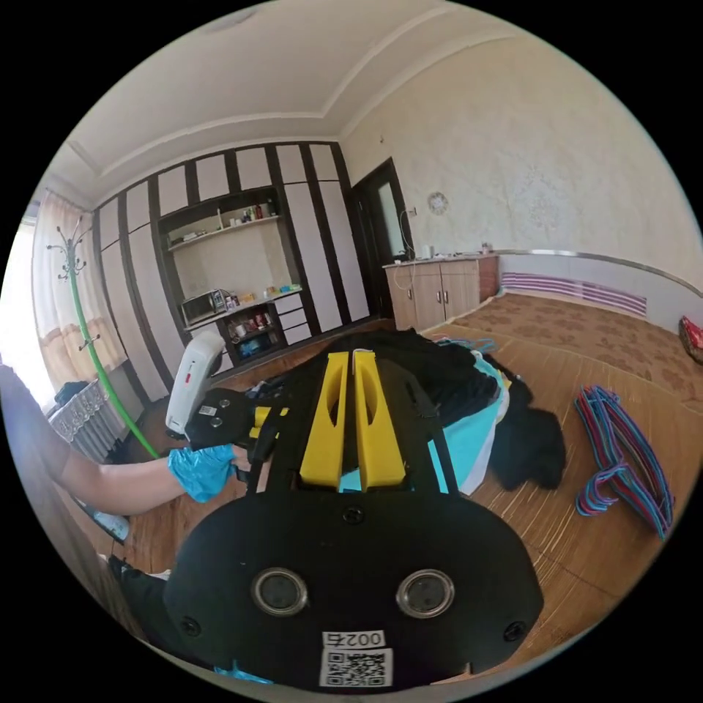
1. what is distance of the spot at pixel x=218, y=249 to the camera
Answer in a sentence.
The distance from the camera to the spot at pixel x=218, y=249 is 2.70 m.
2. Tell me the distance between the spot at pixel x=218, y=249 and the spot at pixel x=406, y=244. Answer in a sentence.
distance from the spot at pixel x=218, y=249 to the spot at pixel x=406, y=244 is roughly 3.00 m
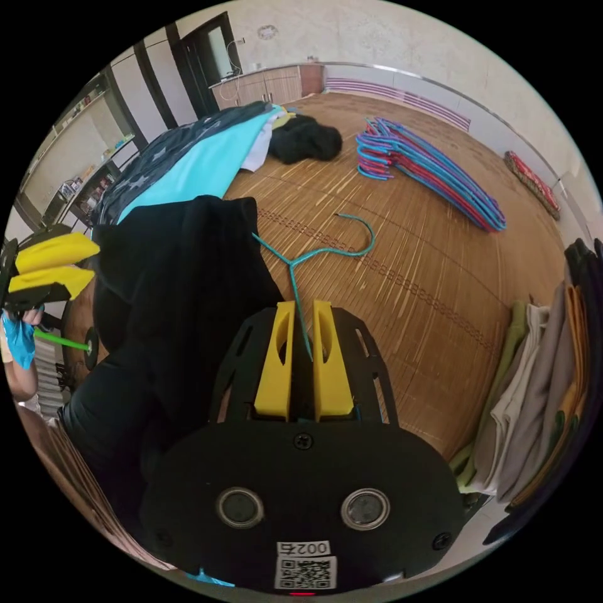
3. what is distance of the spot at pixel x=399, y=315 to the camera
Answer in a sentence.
The distance from the camera to the spot at pixel x=399, y=315 is 0.22 m.
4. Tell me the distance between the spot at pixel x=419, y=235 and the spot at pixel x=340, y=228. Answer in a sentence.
distance from the spot at pixel x=419, y=235 to the spot at pixel x=340, y=228 is roughly 0.15 m
